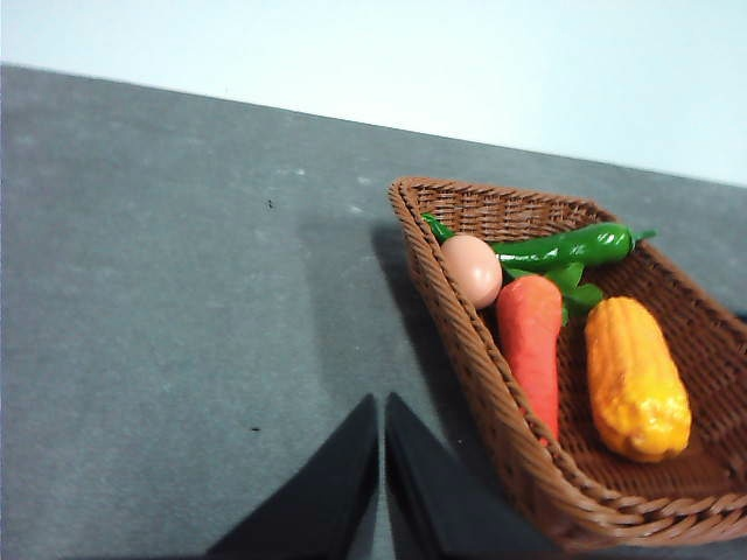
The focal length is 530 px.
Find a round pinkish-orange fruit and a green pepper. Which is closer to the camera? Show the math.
Round pinkish-orange fruit: at (470, 270), depth ~ 35.4 cm
Green pepper: at (559, 249), depth ~ 41.0 cm
Depths: 35.4 < 41.0
Answer: round pinkish-orange fruit
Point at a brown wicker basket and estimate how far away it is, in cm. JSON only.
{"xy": [473, 340], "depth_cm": 25.8}
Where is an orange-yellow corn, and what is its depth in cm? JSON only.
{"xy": [635, 377], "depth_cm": 27.3}
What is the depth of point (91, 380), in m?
0.269
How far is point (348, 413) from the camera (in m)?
0.289
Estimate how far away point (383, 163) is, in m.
0.618
